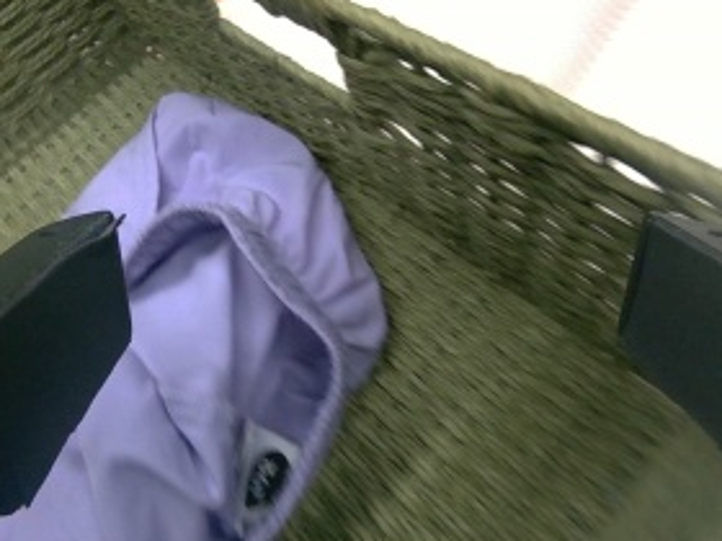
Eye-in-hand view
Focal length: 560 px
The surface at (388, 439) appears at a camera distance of 217mm.
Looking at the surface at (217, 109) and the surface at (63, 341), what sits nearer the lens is the surface at (63, 341).
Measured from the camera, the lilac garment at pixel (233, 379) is 200mm away.
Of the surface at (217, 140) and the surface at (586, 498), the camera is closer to the surface at (586, 498).
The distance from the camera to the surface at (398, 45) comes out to 161mm.
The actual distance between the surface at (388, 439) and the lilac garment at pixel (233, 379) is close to 64mm.
